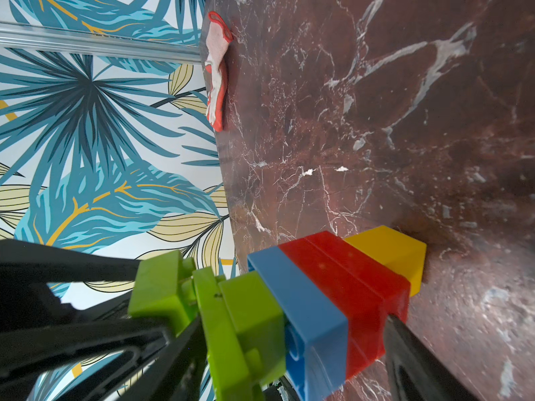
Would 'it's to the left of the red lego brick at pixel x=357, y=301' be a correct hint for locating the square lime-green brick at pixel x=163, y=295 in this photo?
Yes.
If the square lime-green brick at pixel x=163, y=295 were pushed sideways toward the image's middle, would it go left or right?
Right.
